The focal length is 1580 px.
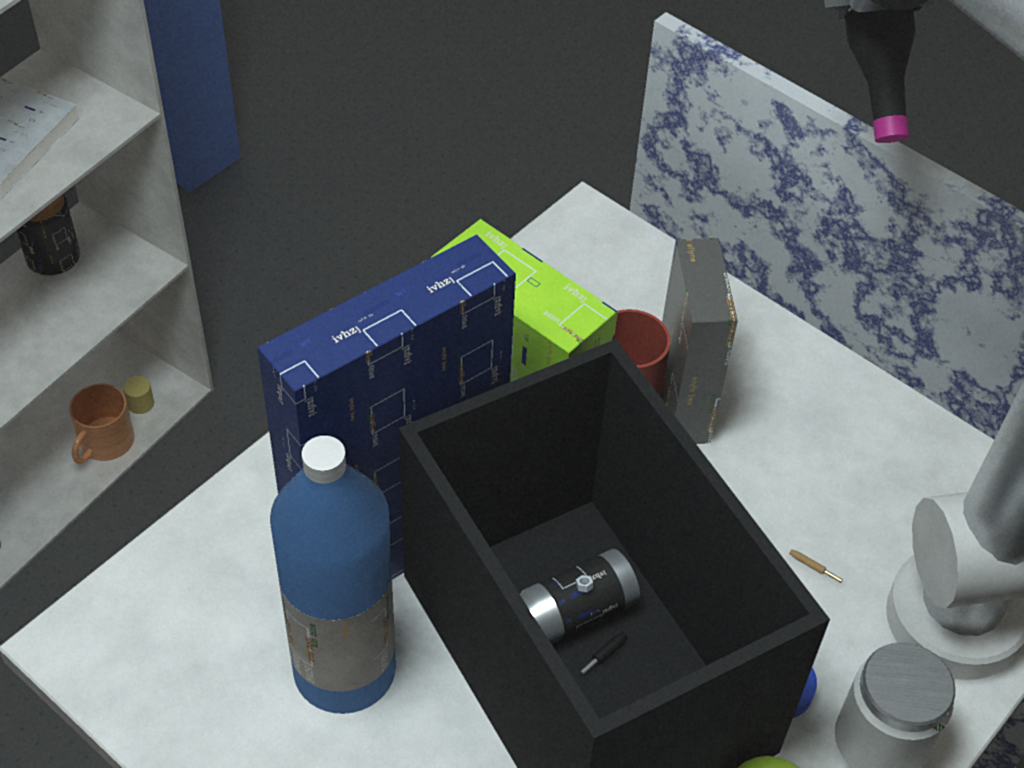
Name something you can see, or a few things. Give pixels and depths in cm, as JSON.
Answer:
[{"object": "box", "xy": [698, 334], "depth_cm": 138.5}, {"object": "jar", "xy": [895, 708], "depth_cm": 123.0}]

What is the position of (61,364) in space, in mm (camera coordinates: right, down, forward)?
(-609, -26, 2134)

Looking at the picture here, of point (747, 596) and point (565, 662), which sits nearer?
point (747, 596)

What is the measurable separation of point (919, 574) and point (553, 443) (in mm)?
329

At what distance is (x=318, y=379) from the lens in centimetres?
113.2

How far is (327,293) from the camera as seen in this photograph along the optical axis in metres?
2.620

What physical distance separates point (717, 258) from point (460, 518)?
386mm

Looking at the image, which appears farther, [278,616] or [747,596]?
[278,616]

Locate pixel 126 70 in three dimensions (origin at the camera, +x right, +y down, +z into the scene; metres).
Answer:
(-0.491, -0.400, 2.011)

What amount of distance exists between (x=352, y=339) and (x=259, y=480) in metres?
0.359

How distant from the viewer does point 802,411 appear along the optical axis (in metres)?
1.544

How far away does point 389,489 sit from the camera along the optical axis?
129.9 cm

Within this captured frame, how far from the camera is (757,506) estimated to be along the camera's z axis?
1472 millimetres

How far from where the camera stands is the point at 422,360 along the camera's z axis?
120.1 centimetres

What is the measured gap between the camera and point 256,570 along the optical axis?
1.410 metres

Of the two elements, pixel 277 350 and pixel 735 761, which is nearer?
pixel 277 350

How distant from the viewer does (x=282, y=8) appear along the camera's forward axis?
3.080 m

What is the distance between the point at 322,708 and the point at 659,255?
0.620 m
